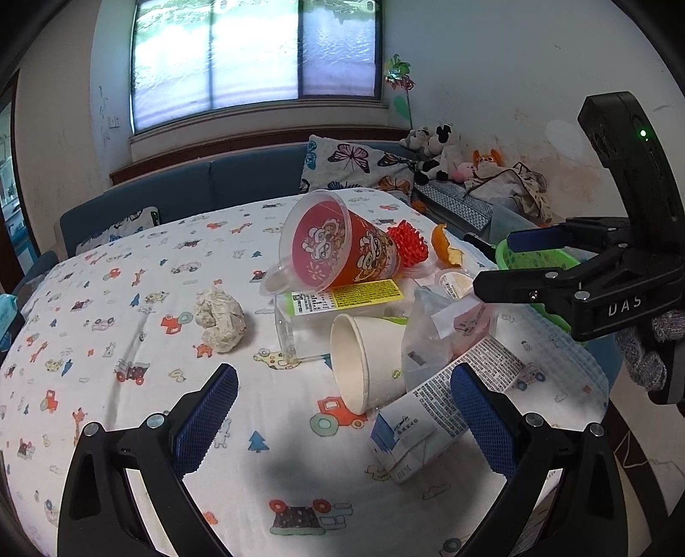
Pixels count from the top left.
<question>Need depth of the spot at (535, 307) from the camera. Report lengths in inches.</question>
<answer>About 11.2 in</answer>
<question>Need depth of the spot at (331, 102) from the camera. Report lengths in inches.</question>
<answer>About 64.9 in</answer>
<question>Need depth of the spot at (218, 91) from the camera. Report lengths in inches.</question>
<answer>About 54.2 in</answer>
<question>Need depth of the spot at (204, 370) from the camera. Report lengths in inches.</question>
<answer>About 8.7 in</answer>
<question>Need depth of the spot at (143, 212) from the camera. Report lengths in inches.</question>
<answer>About 39.5 in</answer>
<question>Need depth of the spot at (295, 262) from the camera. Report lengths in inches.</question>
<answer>About 9.9 in</answer>
